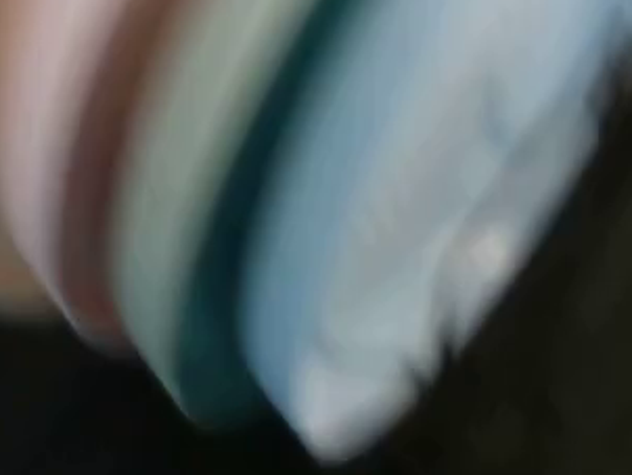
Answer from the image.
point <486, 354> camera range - 38 cm
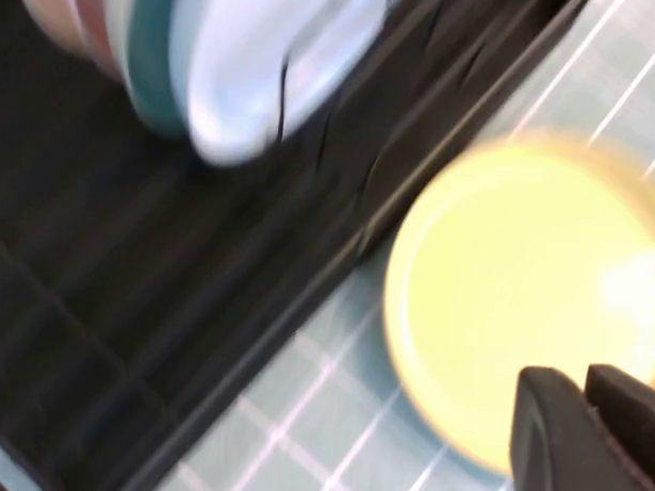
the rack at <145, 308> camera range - 38 cm
